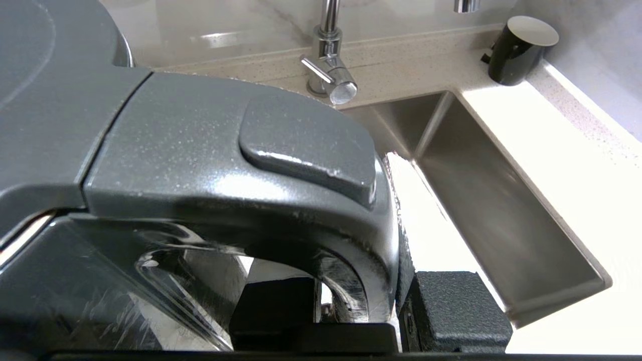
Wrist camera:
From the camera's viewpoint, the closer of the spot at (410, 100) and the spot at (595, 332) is the spot at (595, 332).
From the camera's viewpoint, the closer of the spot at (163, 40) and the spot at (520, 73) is the spot at (163, 40).
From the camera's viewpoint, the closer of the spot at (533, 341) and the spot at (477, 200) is the spot at (533, 341).
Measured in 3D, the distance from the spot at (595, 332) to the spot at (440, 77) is 0.447m.
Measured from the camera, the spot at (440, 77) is 0.605m away.
